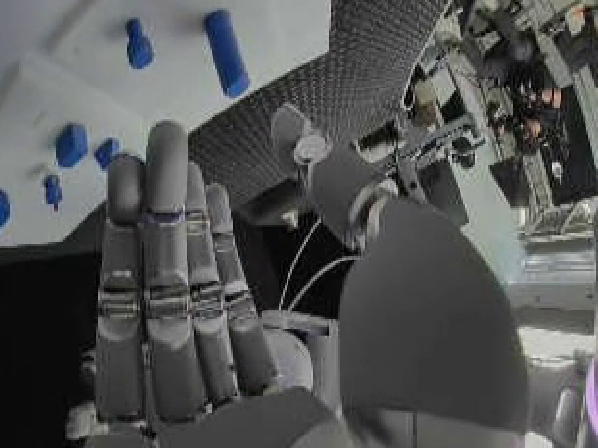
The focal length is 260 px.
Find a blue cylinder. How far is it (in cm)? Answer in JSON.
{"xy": [235, 79], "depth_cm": 12.4}
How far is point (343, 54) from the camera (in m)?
0.245
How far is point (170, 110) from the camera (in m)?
0.189
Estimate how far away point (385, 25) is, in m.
0.220
